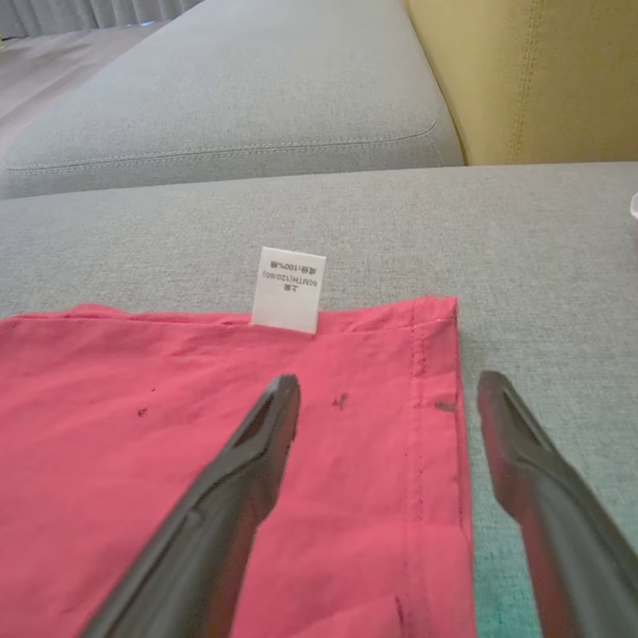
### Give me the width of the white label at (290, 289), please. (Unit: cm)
2.6 cm

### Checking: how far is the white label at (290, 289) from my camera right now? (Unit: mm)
181 mm

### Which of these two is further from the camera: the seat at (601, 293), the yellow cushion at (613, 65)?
the yellow cushion

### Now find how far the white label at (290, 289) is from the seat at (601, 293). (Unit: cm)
14.3 cm

